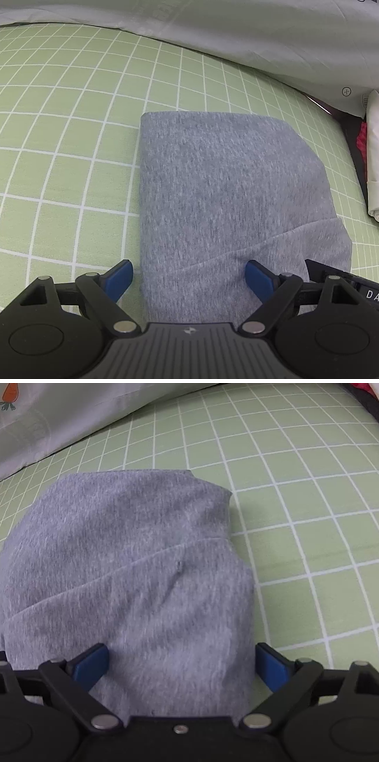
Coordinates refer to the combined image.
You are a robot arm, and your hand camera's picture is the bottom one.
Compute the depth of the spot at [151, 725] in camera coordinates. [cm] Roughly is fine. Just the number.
5
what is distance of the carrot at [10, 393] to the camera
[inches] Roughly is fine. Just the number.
11
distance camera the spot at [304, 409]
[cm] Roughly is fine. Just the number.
27
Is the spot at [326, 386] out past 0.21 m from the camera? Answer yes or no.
Yes
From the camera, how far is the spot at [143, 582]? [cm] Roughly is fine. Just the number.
13
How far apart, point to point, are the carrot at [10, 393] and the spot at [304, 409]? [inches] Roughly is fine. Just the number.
18
